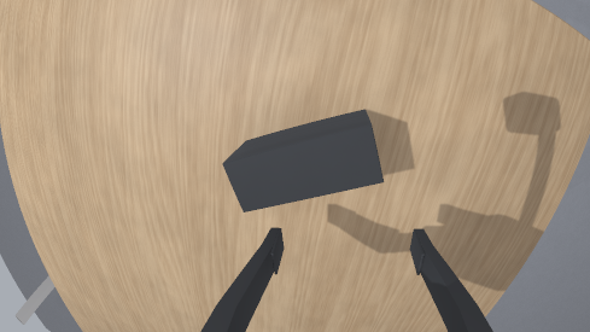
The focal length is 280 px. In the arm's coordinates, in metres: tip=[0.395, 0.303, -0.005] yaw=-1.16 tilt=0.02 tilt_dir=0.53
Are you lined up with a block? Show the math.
Block: at (305, 162)
Where the gripper would land: (346, 198)
Gap right in the image ~ -0.025 m
Gap up in the image ~ 0.050 m
Image right, in the arm's axes = (cos(yaw), sin(yaw)) = (cos(-1.16), sin(-1.16)) = (0.399, -0.917)
Image up, in the arm's axes = (-sin(yaw), cos(yaw)) = (0.917, 0.399)
Move = gap right * image right + gap up * image up = -0.025 * (0.399, -0.917) + 0.050 * (0.917, 0.399) = (0.036, 0.043) m
New position = tip + move = (0.395, 0.303) + (0.036, 0.043) = (0.431, 0.346) m
Distance to move = sqrt(0.036**2 + 0.043**2) = 0.056 m
Lined up (within 0.02 m)? 0.056 >= 0.02, so no
